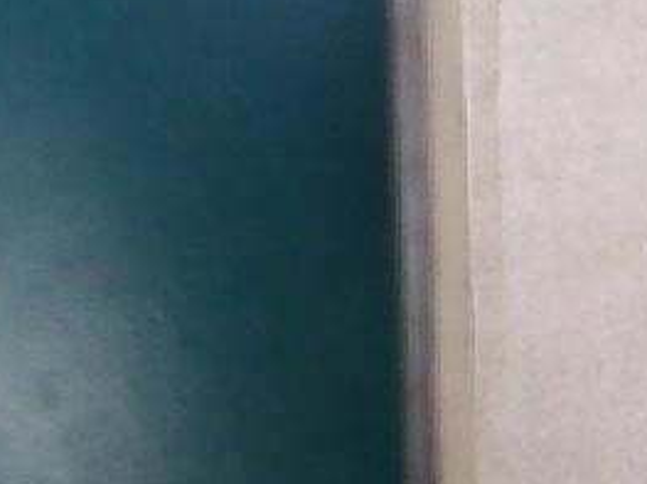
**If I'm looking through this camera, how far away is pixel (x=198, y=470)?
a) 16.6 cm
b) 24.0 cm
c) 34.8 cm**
b) 24.0 cm

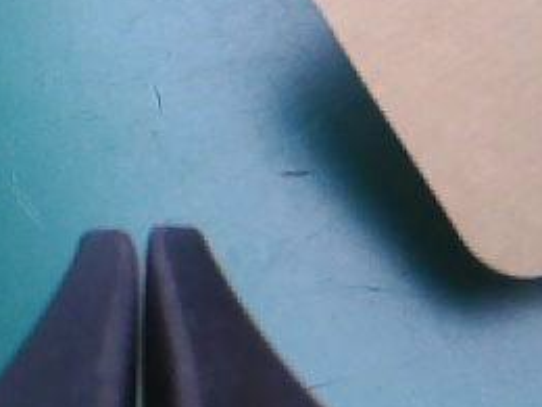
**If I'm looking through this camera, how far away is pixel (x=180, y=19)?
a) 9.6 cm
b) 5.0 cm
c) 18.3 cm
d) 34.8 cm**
d) 34.8 cm

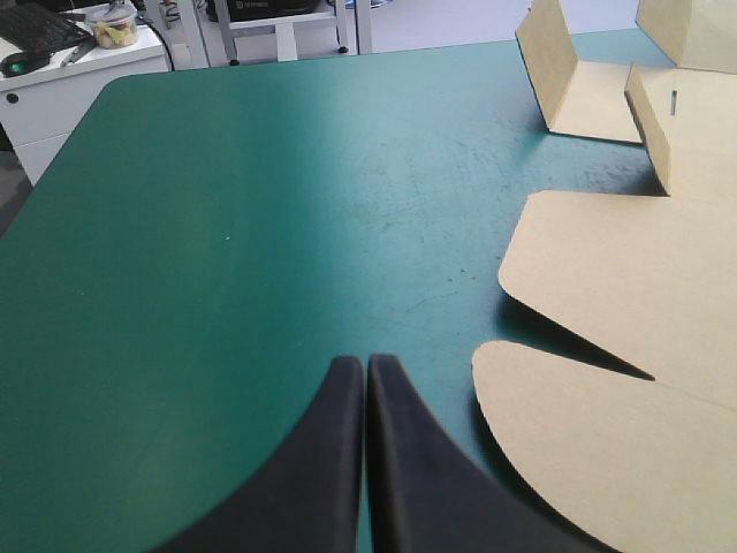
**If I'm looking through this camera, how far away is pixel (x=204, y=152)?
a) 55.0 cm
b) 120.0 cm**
a) 55.0 cm

